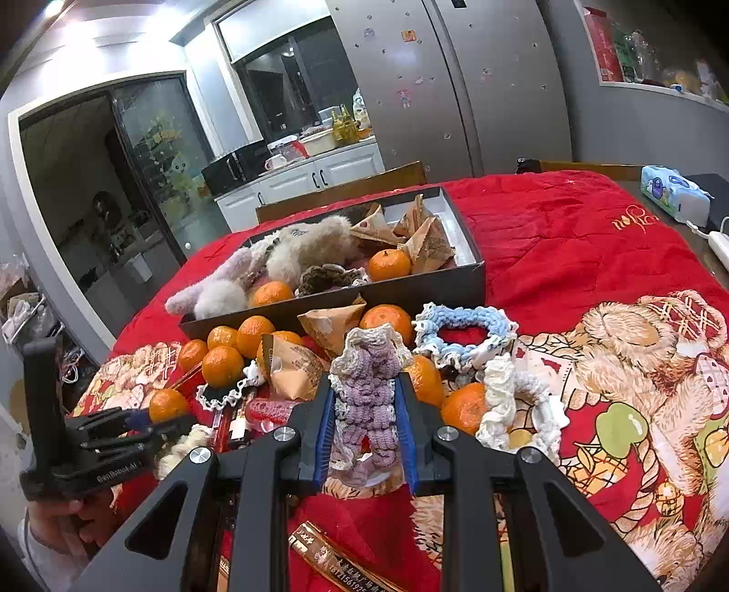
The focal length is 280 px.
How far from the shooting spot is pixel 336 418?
106 mm

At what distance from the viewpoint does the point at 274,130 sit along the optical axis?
185.1 cm

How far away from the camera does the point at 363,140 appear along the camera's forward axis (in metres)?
1.46

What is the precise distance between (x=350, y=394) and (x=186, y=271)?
609 millimetres

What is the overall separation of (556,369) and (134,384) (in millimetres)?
453

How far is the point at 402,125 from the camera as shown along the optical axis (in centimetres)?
99.7

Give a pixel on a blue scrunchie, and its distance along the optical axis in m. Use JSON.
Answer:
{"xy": [465, 330], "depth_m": 0.192}

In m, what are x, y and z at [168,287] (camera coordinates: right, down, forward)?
(-0.434, -0.048, 0.513)

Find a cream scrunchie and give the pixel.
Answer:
(515, 401)

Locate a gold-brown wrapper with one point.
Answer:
(340, 565)

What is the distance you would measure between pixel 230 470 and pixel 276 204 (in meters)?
0.79

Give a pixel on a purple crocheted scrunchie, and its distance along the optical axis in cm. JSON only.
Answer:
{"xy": [369, 396], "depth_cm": 10.8}

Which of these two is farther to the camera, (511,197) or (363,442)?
(511,197)

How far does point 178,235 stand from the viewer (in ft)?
5.38

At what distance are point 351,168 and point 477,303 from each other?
1.60m

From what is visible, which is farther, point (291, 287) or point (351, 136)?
point (351, 136)

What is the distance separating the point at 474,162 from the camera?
102.8 cm

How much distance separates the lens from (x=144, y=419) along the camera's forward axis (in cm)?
18.2

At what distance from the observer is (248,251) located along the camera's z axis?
0.29 m

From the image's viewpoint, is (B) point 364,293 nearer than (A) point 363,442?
No

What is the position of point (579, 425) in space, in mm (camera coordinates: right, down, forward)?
(119, 64, 111)
